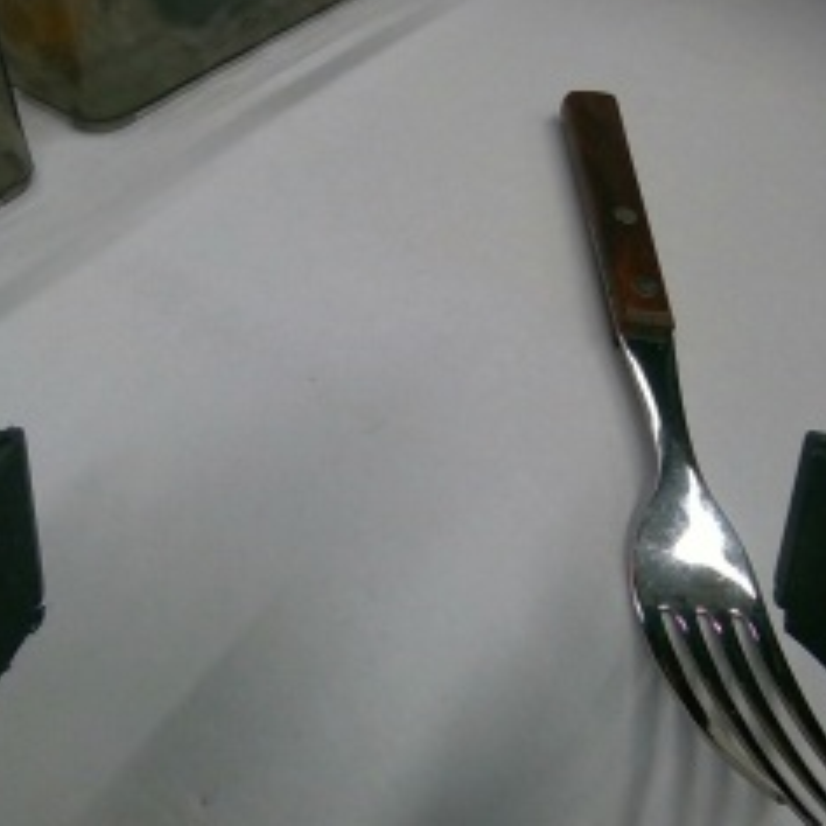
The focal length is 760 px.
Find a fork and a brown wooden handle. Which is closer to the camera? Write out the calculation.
Fork: at (691, 582), depth: about 13.7 cm
Brown wooden handle: at (614, 215), depth: about 19.3 cm
Comparison: 13.7 < 19.3
Answer: fork
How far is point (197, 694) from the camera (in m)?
0.124
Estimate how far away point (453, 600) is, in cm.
13.7
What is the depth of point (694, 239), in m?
0.206
